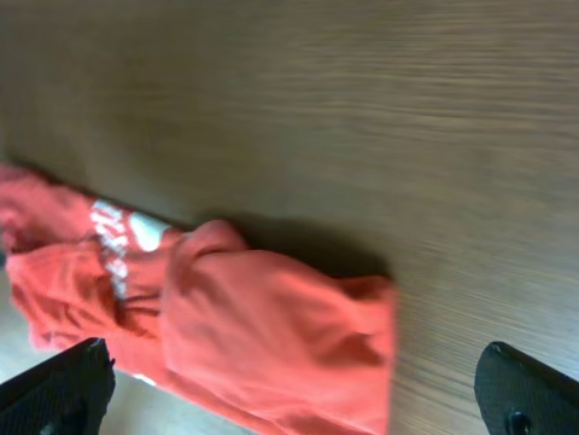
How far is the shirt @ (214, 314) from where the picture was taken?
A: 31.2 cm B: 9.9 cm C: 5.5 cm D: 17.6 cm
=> A
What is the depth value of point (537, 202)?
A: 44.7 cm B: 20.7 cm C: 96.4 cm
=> B
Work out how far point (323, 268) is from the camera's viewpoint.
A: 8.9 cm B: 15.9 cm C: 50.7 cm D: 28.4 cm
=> D
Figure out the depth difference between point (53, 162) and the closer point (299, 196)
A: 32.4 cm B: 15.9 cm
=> B
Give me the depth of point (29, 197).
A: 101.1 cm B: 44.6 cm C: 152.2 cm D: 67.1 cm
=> B
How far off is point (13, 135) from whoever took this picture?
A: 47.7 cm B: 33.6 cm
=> A
